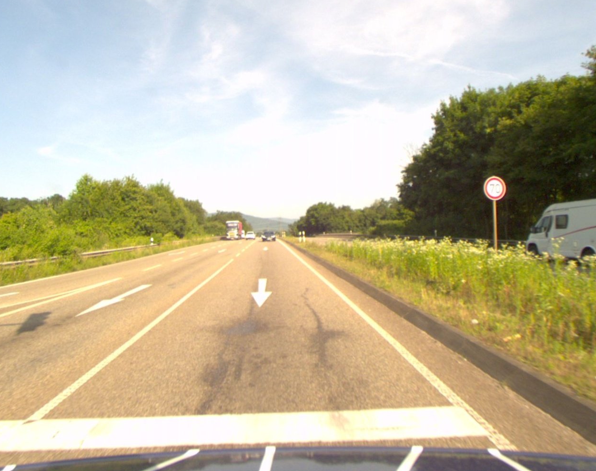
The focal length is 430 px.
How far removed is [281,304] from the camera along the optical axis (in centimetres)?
951

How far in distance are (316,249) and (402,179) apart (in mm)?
32610

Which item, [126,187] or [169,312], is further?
[126,187]

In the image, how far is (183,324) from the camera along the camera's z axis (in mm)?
7805

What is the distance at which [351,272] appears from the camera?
1402 cm

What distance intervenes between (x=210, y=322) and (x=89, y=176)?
50.3 metres

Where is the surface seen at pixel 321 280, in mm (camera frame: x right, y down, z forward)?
(670, 1402, 13554)

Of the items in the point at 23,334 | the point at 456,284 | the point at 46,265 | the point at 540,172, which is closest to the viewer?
the point at 23,334

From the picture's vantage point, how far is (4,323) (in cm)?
865

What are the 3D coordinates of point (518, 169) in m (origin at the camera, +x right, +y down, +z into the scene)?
(14.66, -4.42, 30.20)

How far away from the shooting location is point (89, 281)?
55.0ft

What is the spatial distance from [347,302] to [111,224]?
120 ft

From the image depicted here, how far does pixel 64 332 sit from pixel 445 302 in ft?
22.7

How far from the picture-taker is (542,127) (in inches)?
1115

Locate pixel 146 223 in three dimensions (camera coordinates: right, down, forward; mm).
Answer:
(-16504, -1238, 45546)

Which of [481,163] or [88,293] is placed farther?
[481,163]

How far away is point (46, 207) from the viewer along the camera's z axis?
69.4m

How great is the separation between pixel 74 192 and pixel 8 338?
158ft

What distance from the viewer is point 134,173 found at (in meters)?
46.5

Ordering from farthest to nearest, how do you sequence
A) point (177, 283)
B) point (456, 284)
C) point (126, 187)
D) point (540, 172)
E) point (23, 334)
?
point (126, 187)
point (540, 172)
point (177, 283)
point (456, 284)
point (23, 334)

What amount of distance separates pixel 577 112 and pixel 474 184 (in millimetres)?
12205

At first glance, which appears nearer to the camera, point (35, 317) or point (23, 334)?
point (23, 334)

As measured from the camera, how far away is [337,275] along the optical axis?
46.3 ft
